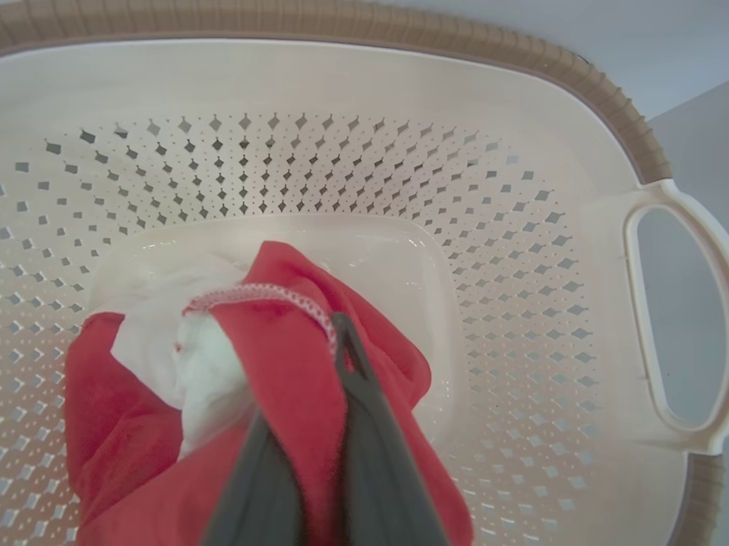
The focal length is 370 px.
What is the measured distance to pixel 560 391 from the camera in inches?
7.55

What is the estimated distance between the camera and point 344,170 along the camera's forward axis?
7.97 inches

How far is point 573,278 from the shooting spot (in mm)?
183

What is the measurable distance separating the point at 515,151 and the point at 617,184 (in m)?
0.043

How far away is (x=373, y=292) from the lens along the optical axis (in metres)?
0.263

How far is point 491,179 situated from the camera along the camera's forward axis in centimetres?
19.4

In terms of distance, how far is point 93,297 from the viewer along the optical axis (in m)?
0.207

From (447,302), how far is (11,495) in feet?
0.856

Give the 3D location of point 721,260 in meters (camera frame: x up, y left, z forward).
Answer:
(0.004, -0.119, 0.131)

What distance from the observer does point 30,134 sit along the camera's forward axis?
12.7 cm

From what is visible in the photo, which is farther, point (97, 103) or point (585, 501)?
point (585, 501)

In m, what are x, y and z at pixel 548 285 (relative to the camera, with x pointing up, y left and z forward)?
(-0.006, -0.091, 0.194)

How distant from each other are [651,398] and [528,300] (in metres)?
0.065

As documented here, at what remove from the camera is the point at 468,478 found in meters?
0.219

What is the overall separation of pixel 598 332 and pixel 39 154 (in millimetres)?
255

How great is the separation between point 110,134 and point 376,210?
0.154 meters

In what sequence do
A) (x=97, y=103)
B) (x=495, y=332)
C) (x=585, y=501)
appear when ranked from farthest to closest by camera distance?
(x=495, y=332)
(x=585, y=501)
(x=97, y=103)

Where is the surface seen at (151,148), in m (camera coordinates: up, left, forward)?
(0.058, 0.099, 0.160)

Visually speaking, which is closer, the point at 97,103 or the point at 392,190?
the point at 97,103

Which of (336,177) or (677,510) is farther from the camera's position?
(336,177)

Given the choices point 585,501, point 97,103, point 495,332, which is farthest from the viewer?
point 495,332

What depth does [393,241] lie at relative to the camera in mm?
263

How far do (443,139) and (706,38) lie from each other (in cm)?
10.5
